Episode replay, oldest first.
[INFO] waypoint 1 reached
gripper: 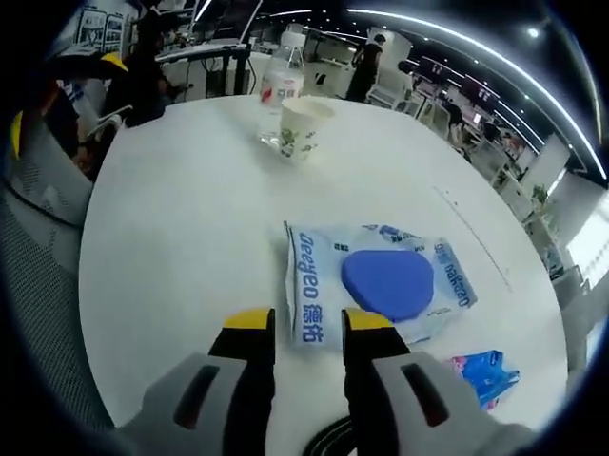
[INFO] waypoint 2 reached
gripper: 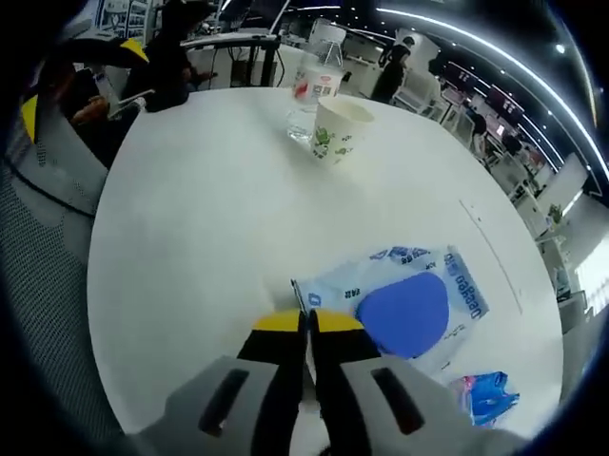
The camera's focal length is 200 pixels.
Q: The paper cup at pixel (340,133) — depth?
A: ~20.4 centimetres
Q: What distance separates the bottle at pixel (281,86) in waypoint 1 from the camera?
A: ~22.0 centimetres
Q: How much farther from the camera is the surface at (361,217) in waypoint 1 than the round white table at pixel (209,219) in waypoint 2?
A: 6.5 centimetres
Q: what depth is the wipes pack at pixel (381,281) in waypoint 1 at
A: ~16.7 centimetres
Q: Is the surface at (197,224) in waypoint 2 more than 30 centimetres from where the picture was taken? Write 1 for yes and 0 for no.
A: 0
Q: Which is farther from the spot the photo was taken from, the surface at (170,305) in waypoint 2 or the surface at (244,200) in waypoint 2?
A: the surface at (244,200) in waypoint 2
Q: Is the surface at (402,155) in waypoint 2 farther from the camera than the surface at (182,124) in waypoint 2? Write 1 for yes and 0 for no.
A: 1
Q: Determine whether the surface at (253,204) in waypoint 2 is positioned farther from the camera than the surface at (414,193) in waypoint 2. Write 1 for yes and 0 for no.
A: 0
